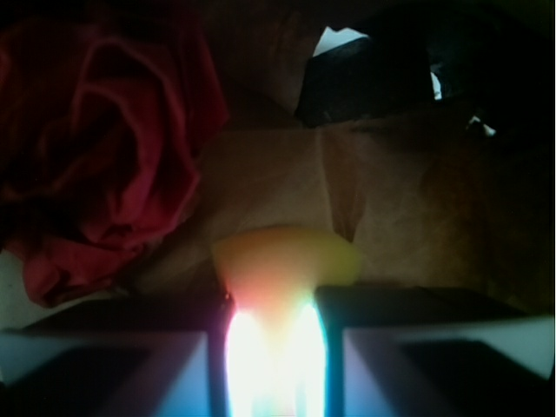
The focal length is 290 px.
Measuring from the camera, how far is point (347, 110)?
0.067 m

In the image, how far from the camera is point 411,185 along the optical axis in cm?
6.6

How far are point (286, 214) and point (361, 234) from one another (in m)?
0.019

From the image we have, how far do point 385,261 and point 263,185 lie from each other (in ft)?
0.116

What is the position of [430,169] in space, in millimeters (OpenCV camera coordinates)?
(38, -10, 64)

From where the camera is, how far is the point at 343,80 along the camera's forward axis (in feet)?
0.212

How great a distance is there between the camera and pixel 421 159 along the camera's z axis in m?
0.065

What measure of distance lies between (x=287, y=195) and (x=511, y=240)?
4.8 cm

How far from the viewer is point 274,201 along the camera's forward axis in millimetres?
71

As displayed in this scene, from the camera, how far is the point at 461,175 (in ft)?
0.199

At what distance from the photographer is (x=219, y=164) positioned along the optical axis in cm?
6.7

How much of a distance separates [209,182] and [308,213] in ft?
0.083

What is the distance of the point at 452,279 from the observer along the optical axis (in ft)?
0.214

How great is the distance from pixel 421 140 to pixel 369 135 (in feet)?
0.038

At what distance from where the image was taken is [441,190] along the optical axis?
64 millimetres

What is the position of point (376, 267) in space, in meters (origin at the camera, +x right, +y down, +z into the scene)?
(0.028, 0.014, 0.071)

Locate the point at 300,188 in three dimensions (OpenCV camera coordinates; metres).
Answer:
(0.009, -0.006, 0.071)

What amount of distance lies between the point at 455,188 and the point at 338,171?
2.6cm
